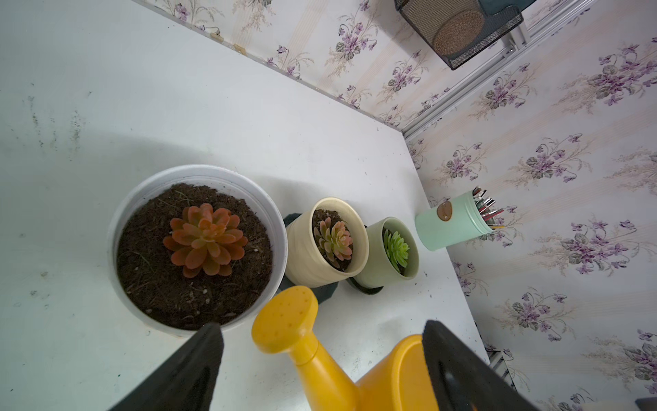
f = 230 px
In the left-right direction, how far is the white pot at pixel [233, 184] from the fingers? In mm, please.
Left 90 mm
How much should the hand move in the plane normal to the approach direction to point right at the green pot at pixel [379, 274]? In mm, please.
Right 89 mm and down 176 mm
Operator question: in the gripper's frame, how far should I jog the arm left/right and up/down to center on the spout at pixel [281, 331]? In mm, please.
Left 24 mm and down 30 mm
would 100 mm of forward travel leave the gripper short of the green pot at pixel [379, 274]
Yes
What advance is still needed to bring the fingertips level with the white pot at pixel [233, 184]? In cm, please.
15.1 cm
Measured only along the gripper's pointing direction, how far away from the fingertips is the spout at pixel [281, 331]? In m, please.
0.022 m
